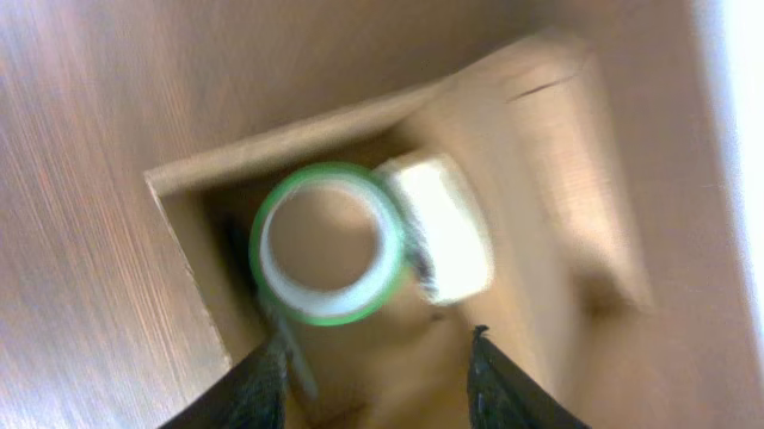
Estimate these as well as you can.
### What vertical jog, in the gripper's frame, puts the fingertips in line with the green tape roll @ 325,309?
Down 91 millimetres.

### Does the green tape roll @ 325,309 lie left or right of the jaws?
Left.

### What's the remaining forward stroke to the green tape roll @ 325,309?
131 millimetres.

